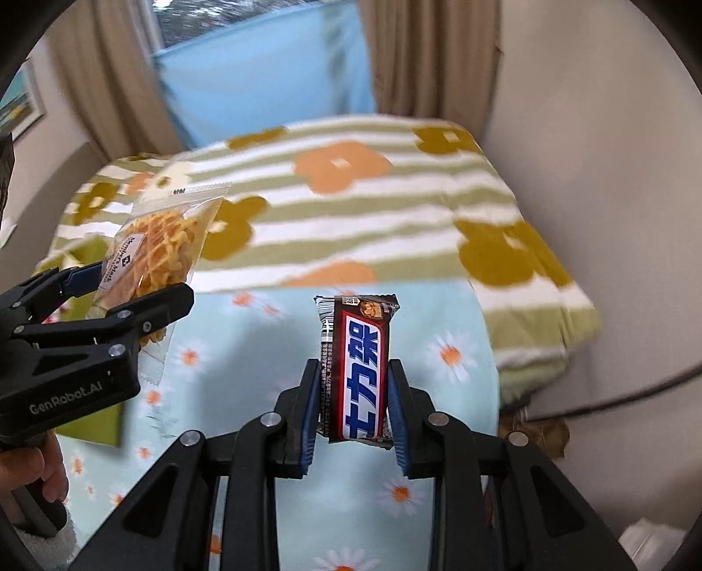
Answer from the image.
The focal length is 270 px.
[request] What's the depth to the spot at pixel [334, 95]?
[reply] 1.043 m
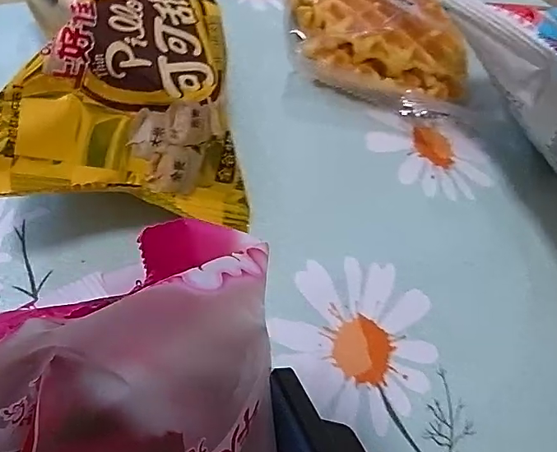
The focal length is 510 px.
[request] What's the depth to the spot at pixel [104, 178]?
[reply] 0.132 m
